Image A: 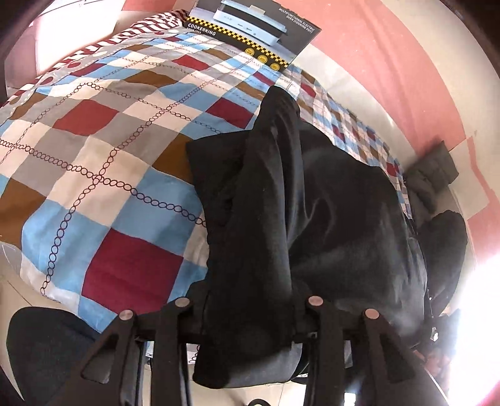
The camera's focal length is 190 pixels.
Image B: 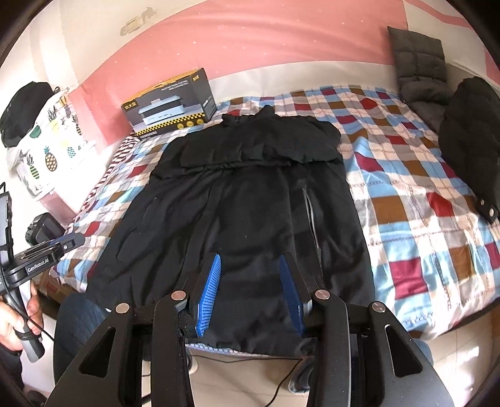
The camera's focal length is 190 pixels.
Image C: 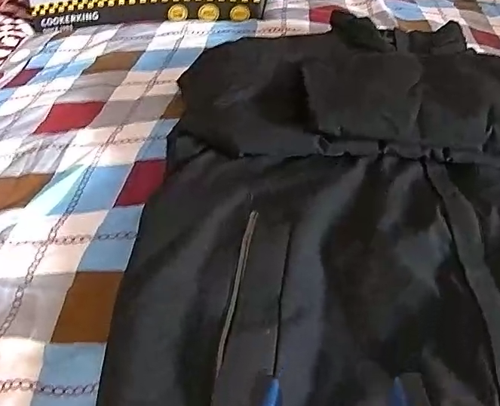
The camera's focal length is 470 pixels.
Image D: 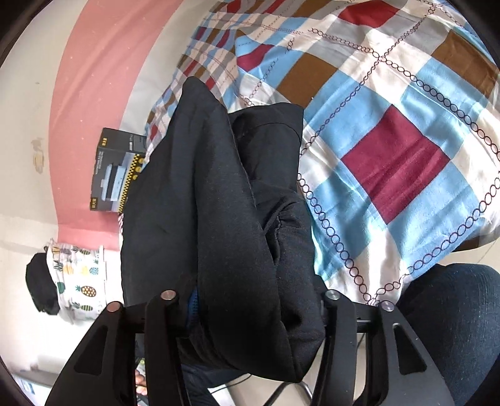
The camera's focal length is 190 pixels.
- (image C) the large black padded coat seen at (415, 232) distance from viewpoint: 32.6cm
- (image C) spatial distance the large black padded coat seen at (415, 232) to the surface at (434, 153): 11.4cm
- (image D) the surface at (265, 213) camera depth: 12.1cm
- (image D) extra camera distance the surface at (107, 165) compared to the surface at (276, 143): 51.1cm
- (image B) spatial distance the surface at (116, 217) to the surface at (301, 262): 49.9cm
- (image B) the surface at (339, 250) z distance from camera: 25.1cm
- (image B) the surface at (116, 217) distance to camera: 45.9cm
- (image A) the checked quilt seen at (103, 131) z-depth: 15.4cm
